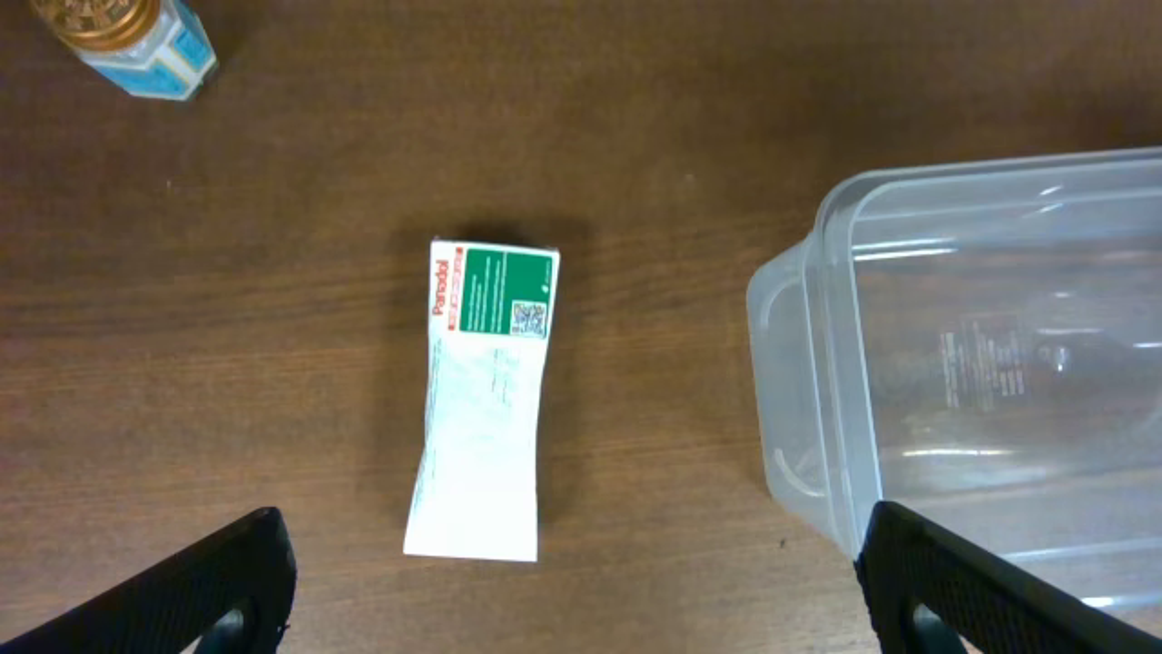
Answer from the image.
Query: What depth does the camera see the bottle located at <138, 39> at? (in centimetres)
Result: 21.6
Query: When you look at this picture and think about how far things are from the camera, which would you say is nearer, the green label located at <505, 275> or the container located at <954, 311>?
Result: green label
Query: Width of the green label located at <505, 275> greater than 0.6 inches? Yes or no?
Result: yes
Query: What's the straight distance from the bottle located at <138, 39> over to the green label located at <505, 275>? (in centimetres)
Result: 16.0
